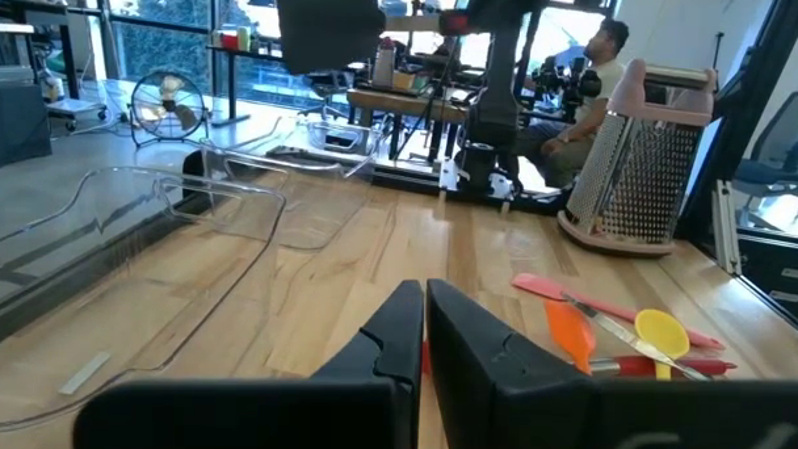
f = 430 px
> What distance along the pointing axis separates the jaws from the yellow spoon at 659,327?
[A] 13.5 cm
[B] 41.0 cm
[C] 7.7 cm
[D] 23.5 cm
D
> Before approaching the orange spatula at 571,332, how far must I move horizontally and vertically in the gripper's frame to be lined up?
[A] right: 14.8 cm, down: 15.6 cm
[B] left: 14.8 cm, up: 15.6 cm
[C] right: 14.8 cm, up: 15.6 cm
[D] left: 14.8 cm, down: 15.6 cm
A
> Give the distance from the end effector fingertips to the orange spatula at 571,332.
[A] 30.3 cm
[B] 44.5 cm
A
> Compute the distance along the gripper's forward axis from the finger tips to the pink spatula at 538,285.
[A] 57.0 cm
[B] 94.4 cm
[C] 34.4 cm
C
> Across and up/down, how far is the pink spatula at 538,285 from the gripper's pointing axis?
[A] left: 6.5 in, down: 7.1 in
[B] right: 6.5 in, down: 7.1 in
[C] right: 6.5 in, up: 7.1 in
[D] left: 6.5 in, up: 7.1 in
B
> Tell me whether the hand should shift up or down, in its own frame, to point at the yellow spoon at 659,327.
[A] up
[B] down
B
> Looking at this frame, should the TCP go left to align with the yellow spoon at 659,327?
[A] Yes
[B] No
B
